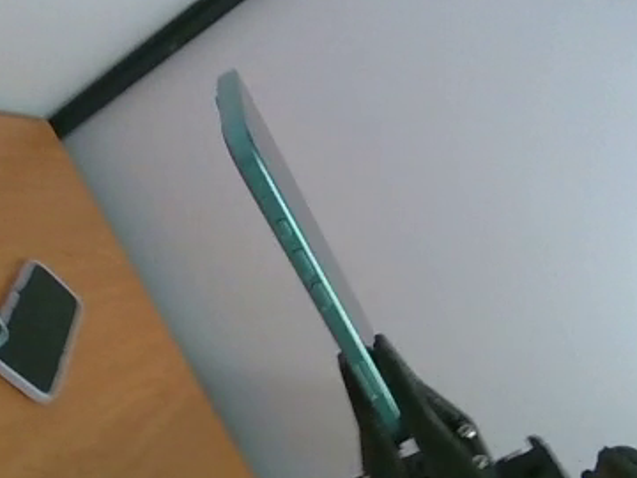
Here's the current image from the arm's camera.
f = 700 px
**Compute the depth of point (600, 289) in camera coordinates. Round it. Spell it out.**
eighty-two centimetres

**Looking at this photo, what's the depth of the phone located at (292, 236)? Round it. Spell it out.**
twenty-two centimetres

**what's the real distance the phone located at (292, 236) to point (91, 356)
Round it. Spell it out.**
fifty-six centimetres

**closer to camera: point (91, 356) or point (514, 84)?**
point (91, 356)

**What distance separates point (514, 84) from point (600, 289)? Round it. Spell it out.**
twenty-six centimetres

